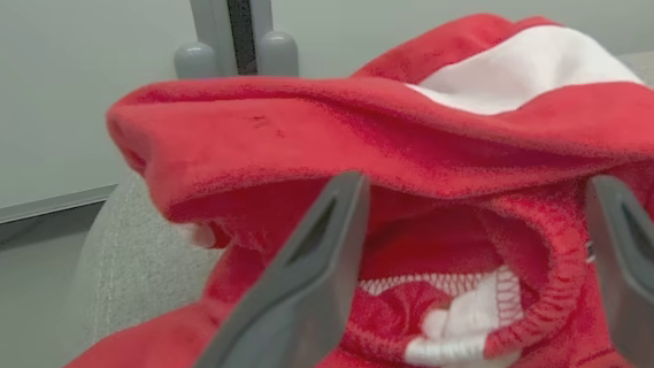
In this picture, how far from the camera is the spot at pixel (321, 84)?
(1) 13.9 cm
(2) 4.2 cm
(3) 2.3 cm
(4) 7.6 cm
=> (1) 13.9 cm
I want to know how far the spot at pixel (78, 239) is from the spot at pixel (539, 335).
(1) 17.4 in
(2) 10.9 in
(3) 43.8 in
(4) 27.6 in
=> (4) 27.6 in
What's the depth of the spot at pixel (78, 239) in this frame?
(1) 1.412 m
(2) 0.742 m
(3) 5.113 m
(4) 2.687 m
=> (2) 0.742 m
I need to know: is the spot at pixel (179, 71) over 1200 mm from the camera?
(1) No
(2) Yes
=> (1) No
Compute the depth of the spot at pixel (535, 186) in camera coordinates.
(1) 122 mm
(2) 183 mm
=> (1) 122 mm
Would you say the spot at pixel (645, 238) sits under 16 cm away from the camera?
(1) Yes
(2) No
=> (1) Yes
